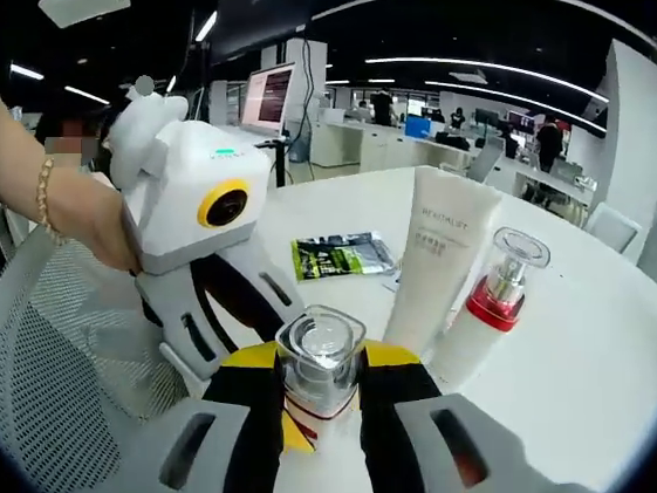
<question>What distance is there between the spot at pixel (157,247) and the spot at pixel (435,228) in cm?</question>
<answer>15.7 centimetres</answer>
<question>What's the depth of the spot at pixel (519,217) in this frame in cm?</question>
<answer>62.1 centimetres</answer>
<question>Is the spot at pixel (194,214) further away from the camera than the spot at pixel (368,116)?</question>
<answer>no</answer>
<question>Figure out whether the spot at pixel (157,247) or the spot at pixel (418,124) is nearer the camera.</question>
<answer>the spot at pixel (157,247)</answer>
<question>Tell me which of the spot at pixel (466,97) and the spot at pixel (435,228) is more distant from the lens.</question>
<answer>the spot at pixel (466,97)</answer>
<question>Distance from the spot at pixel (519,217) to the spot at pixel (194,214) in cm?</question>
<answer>85.7 centimetres</answer>
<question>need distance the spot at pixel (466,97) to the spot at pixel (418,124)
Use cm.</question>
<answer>332.8 centimetres</answer>
